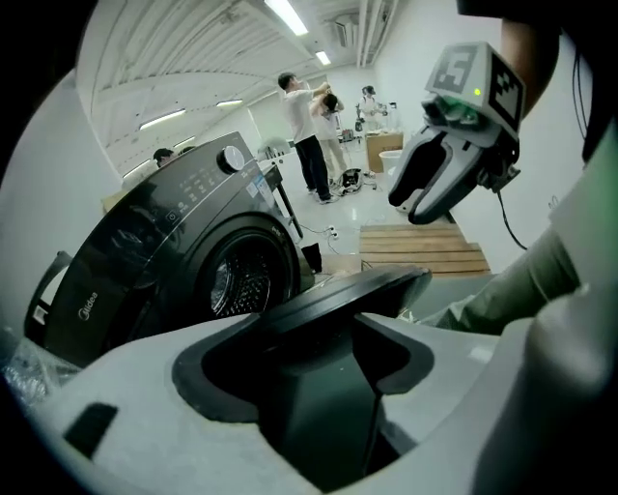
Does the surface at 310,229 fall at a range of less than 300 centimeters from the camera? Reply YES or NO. YES.
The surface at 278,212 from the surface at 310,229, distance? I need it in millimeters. 1254 millimeters.
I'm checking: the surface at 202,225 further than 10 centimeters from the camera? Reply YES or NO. YES.
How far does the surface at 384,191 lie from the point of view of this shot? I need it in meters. 1.897 meters.
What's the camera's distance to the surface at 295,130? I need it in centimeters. 142.8 centimeters.
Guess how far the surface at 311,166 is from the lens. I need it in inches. 68.8 inches.
